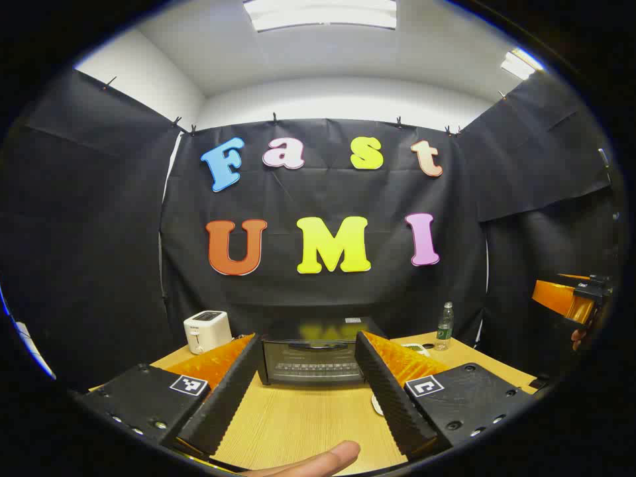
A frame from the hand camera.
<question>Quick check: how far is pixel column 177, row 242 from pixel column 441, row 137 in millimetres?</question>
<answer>1699</answer>
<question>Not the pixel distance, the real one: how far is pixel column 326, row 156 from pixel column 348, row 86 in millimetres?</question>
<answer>1277</answer>
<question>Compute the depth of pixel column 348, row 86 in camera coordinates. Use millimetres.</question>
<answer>1526</answer>
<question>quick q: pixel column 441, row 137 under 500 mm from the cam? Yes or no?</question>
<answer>no</answer>
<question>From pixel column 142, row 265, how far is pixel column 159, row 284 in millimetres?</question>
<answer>157</answer>
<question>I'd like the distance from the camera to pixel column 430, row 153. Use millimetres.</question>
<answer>1039</answer>
